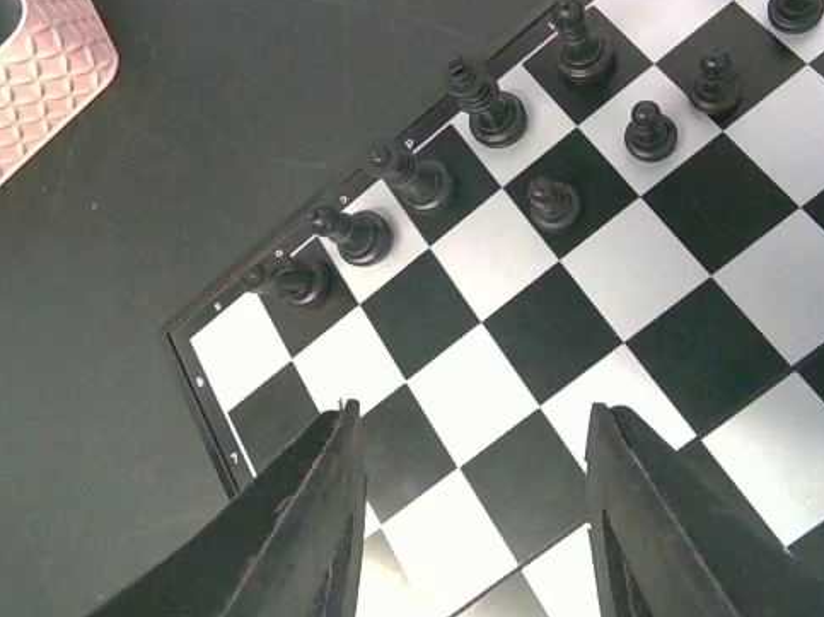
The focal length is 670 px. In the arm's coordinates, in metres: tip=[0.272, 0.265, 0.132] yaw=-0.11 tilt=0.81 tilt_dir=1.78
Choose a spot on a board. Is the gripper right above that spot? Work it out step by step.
Board: at (669, 297)
Where the gripper would land: (591, 431)
Gap right in the image ≈ 0.025 m
Gap up in the image ≈ 0.037 m
Image right, in the arm's axes = (cos(yaw), sin(yaw)) = (cos(-0.11), sin(-0.11)) = (0.994, -0.110)
Image up, in the arm's axes = (-sin(yaw), cos(yaw)) = (0.110, 0.994)
Move = gap right · image right + gap up · image up = 0.025 · (0.994, -0.110) + 0.037 · (0.110, 0.994) = (0.029, 0.034) m
Target = tip + move = (0.272, 0.265) + (0.029, 0.034) = (0.301, 0.299) m
Length of the move = √(0.029² + 0.034²) = 0.045 m
Lined up (within 0.02 m)? 0.045 ≥ 0.02, so no
